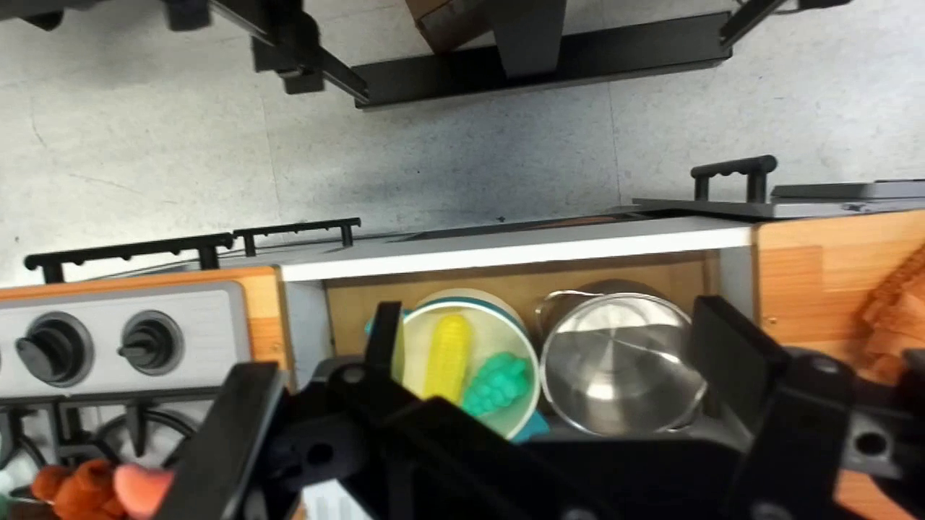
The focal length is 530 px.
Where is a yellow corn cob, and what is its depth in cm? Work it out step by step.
Position in the image: (451, 344)
Edge pixels: (429, 354), (468, 360)
Size in pixels = √((468 - 429)² + (360 - 354)²) = 39 px
Real size ≈ 3.3 cm
Distance = focal length · real size / size in pixels = 530 · 3.3 / 39 = 44.8 cm
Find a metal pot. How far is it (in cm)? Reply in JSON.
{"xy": [624, 388], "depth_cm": 42.8}
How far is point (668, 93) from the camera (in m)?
0.863
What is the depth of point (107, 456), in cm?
39.6
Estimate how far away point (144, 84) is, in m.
0.985
